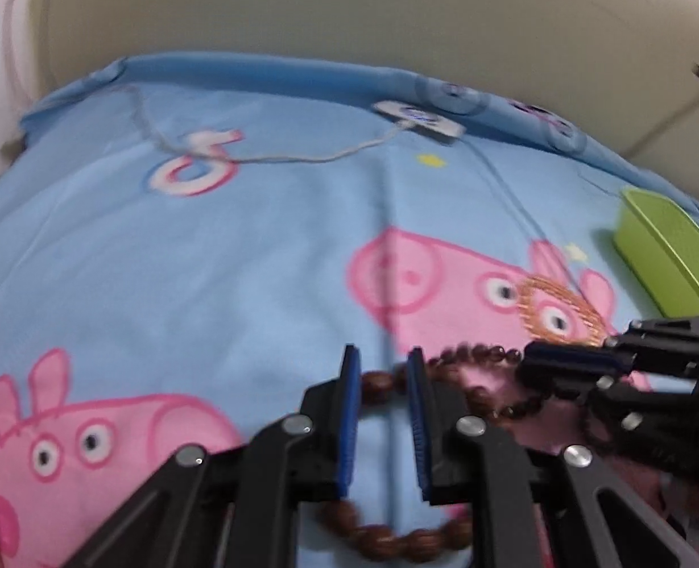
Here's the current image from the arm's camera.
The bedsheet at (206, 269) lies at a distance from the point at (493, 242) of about 0.195 m.
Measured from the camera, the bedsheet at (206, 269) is 0.186 m away.
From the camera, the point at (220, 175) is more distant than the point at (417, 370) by 0.142 m.
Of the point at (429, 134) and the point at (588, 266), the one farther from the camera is the point at (429, 134).
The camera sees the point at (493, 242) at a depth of 0.241 m.
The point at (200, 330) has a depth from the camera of 0.162 m.
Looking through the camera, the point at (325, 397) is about 0.093 m away.
